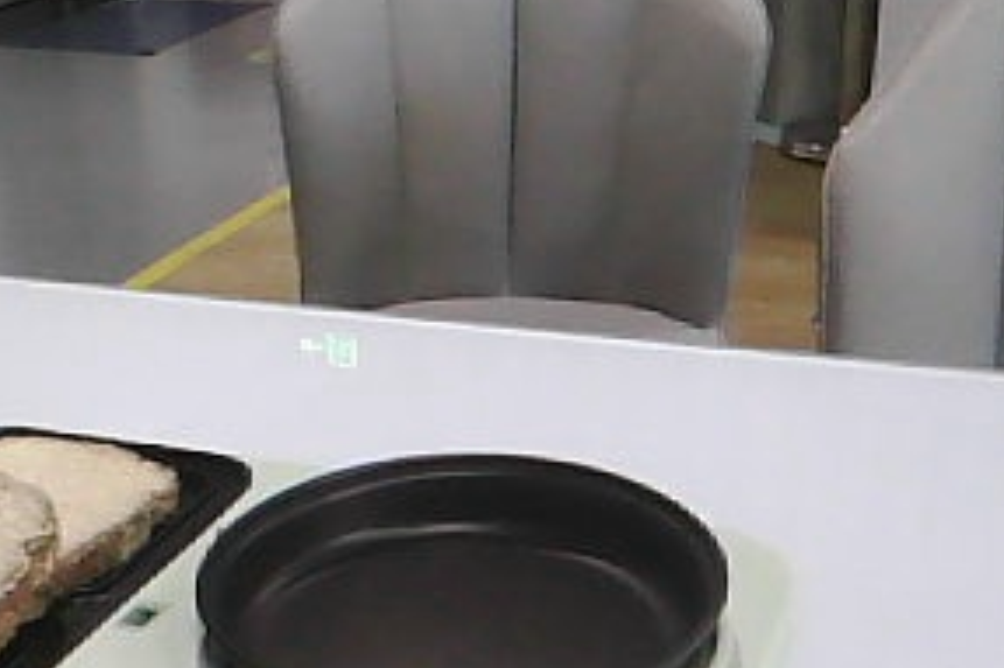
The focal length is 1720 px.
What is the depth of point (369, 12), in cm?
173.7
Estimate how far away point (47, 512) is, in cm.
54.9
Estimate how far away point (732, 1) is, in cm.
163.3
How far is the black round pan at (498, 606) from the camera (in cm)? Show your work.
Real span: about 15.7 cm
Opposite edges: (201, 608), (722, 608)
Span in the image = 722 - 201 = 521 px
Depth = focal length * real span / span in the image = 1720 * 15.7 / 521 = 51.8 cm
